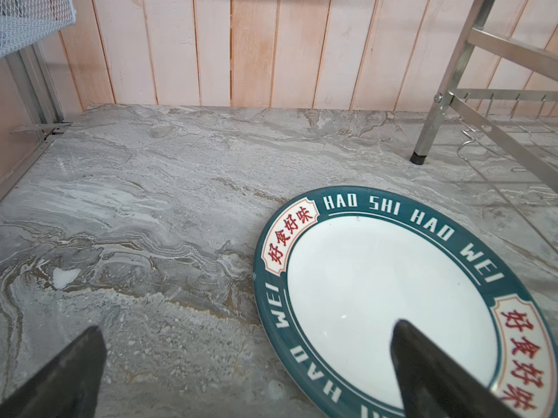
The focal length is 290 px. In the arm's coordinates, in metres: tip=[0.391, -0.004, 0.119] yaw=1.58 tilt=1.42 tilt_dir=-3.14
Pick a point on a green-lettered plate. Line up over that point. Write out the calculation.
Green-lettered plate: at (378, 300)
Spot straight below the gripper: below the image
Gap right in the image ~ 0.101 m
Gap up in the image ~ 0.076 m
Image right, in the arm's axes = (cos(yaw), sin(yaw)) = (cos(1.58), sin(1.58)) = (-0.009, 1.000)
Image up, in the arm's axes = (-sin(yaw), cos(yaw)) = (-1.000, -0.009)
Move = gap right * image right + gap up * image up = 0.101 * (-0.009, 1.000) + 0.076 * (-1.000, -0.009) = (-0.077, 0.100) m
Target = tip + move = (0.391, -0.004) + (-0.077, 0.100) = (0.314, 0.096) m
Distance to move = sqrt((-0.077)**2 + 0.100**2) = 0.126 m
Lined up before moving (within 0.02 m)? 0.126 >= 0.02, so no
